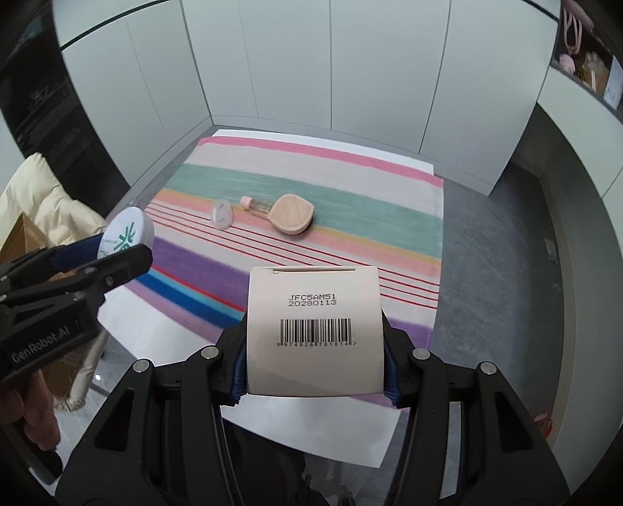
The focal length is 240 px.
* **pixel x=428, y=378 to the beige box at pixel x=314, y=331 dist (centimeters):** 4
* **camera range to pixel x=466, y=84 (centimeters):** 65
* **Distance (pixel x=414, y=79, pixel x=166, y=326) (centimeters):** 113
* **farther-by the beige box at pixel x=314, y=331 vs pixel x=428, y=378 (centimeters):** 2
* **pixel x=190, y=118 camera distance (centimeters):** 127
